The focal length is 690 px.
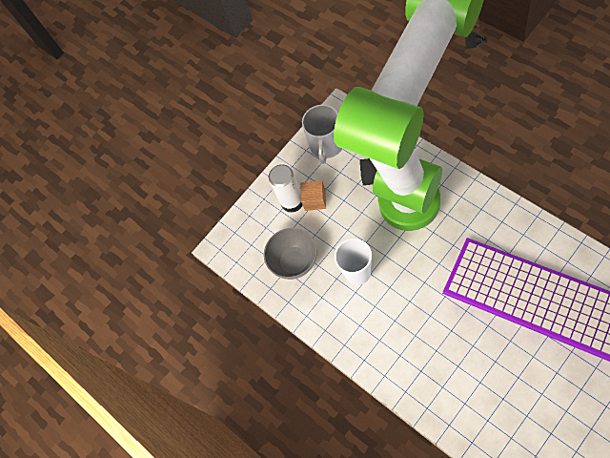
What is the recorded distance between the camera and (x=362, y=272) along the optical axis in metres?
1.365

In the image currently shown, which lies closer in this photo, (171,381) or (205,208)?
(171,381)

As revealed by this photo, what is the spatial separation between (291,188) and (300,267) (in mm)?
173

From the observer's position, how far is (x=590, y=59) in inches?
104.03

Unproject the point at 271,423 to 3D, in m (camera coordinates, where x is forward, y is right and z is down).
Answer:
(2.306, -0.113, 0.647)

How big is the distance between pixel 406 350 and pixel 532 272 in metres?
0.296

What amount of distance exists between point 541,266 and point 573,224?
3.652 feet

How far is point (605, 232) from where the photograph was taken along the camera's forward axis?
2365mm

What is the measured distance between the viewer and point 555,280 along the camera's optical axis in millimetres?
1366

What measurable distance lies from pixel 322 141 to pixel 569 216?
126.8 cm

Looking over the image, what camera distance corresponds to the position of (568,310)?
1338 millimetres

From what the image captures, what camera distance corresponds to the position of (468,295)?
4.541 ft

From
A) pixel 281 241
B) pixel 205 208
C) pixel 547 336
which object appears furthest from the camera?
pixel 205 208

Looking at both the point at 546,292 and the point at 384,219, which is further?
the point at 384,219

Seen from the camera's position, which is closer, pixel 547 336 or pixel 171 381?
pixel 547 336

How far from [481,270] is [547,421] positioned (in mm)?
311

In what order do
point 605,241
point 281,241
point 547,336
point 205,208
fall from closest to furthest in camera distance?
1. point 547,336
2. point 281,241
3. point 605,241
4. point 205,208

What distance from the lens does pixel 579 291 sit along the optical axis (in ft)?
4.425

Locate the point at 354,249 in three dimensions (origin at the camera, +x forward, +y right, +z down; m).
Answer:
(1.416, 0.101, 0.042)

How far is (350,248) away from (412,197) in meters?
0.163

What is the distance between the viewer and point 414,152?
1215mm

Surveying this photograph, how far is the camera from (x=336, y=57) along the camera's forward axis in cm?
285.4

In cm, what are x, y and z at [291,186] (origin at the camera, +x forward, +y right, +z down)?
(144.3, -2.9, -8.9)
